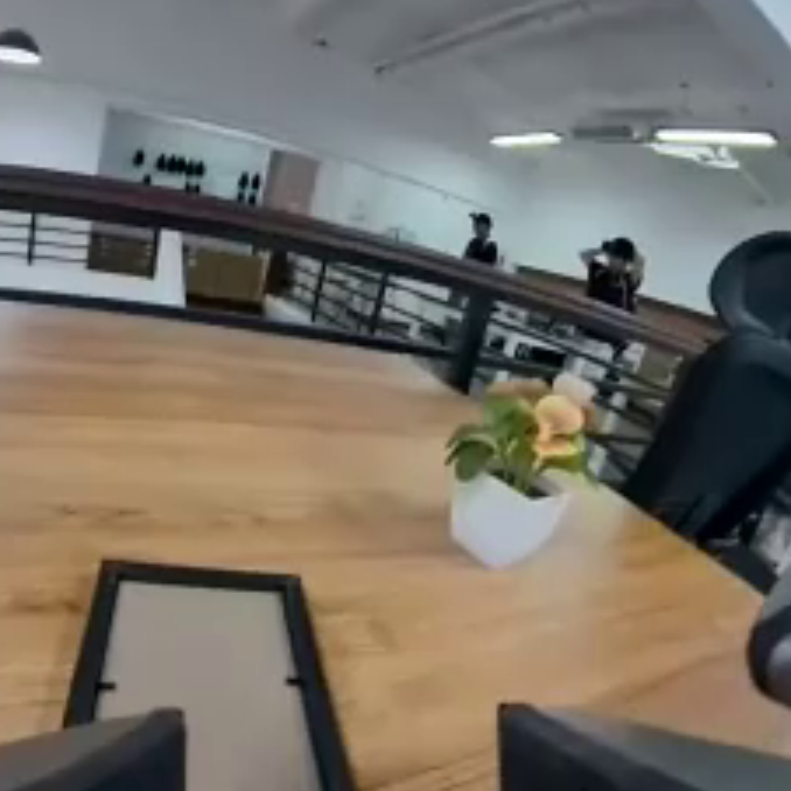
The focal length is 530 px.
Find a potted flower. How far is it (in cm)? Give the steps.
Position in the image: (509, 463)
Opposite edges: (519, 383), (519, 558)
Size in pixels = 558 − 383 = 175 px
Actual size ≈ 13.1 cm
Depth = focal length × actual size / size in pixels = 530 × 13.1 / 175 = 39.7 cm
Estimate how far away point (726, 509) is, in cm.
81.1
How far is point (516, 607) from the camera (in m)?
0.35
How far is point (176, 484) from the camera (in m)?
0.39
